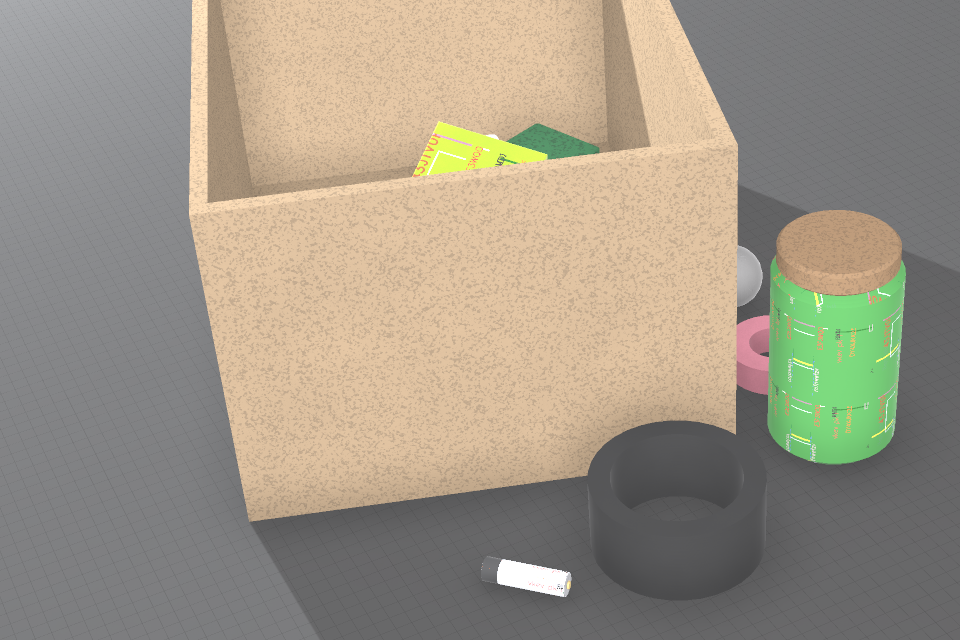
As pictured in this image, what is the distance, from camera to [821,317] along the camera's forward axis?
1.054 m

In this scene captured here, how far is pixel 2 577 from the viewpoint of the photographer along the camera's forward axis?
1.095 meters

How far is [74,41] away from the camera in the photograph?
1.673m

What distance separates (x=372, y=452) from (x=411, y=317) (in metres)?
0.099

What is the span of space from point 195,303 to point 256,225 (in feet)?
1.073

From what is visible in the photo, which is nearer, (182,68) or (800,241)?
(800,241)

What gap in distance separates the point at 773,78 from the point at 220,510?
64.1 centimetres

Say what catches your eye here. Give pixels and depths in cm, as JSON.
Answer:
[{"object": "jar", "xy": [835, 336], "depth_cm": 105.9}]

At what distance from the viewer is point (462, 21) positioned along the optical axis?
1377mm

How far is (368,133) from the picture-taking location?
142.1cm

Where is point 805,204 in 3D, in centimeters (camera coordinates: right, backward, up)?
(24.0, -136.1, 8.5)

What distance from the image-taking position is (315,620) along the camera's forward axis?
3.433 ft

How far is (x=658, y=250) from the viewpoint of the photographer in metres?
1.042

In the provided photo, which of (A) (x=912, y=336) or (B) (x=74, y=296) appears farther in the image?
(B) (x=74, y=296)

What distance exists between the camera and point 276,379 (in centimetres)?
106.1

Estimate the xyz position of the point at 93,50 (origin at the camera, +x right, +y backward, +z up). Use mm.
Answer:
(-346, -1655, 241)

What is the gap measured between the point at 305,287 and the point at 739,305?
352mm
